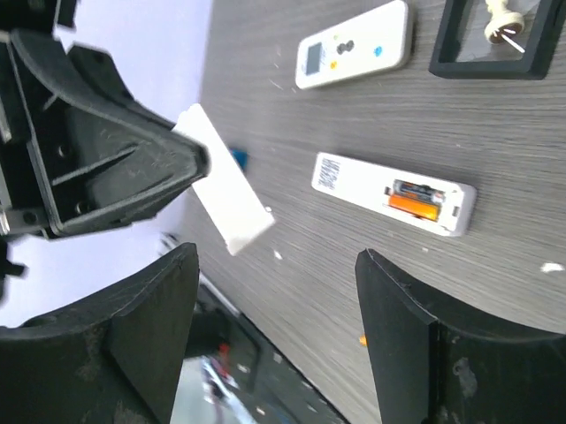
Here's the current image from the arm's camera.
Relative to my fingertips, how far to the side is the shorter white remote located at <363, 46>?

Maybe 6.8cm right.

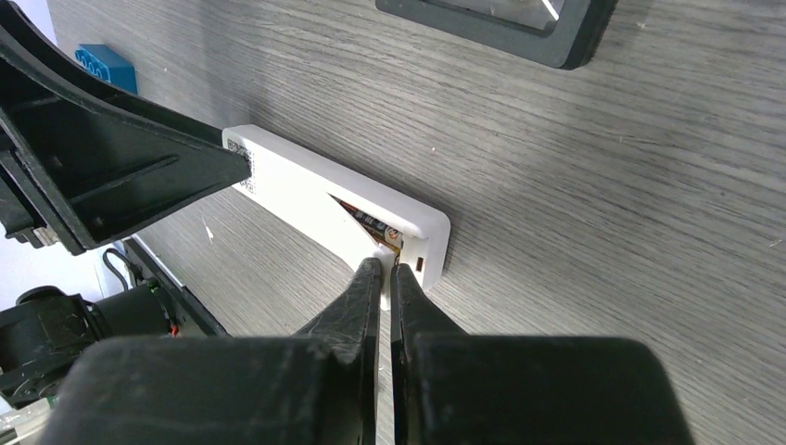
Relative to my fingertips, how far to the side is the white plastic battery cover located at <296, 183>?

Maybe 4.5cm left.

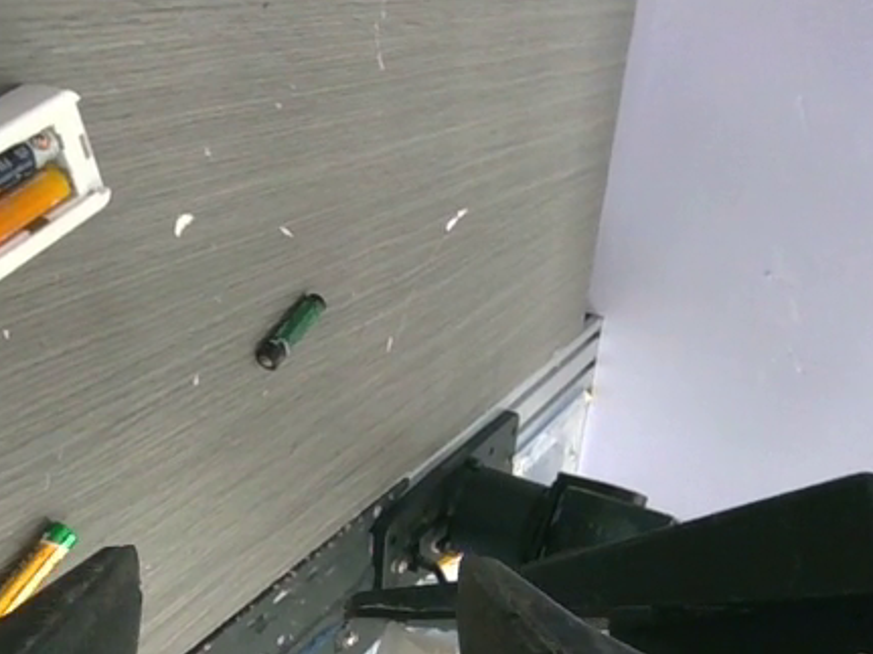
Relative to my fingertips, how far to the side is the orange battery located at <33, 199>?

Maybe 7.2cm left.

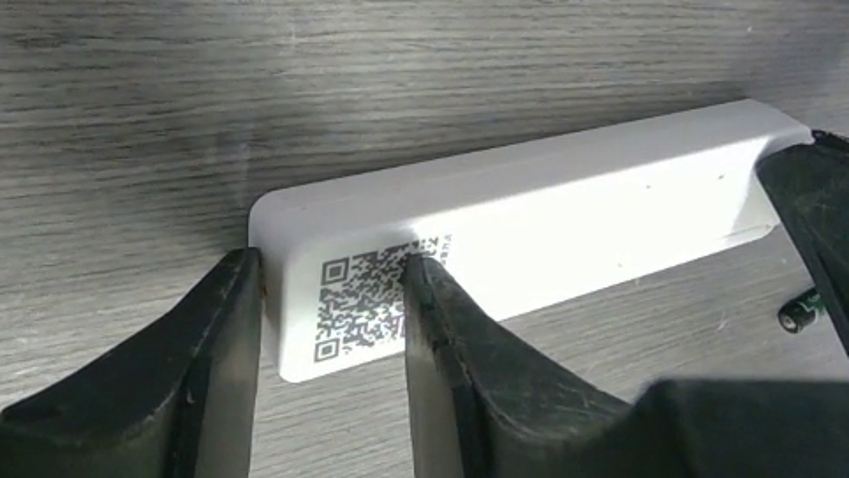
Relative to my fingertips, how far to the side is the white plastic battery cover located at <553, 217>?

Maybe 4.7cm right.

